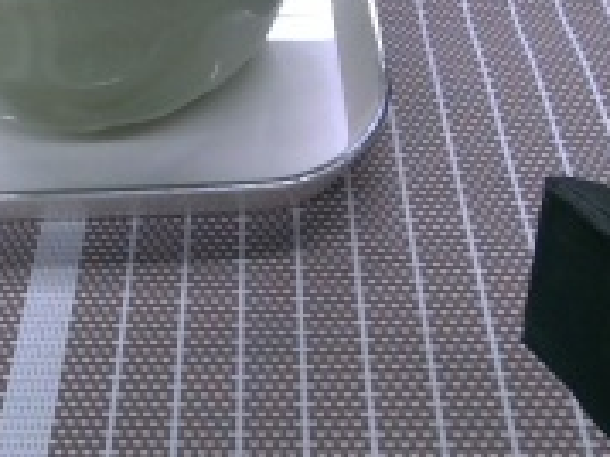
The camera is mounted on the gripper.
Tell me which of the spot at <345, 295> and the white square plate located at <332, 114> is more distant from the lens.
The white square plate located at <332, 114>, by depth.
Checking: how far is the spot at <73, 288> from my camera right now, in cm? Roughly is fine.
Approximately 17 centimetres.
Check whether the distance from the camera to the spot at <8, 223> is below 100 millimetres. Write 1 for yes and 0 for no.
0
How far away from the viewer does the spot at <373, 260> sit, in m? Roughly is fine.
Approximately 0.17 metres.
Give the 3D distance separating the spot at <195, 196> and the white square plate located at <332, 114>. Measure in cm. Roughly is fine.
Looks like 5 centimetres.
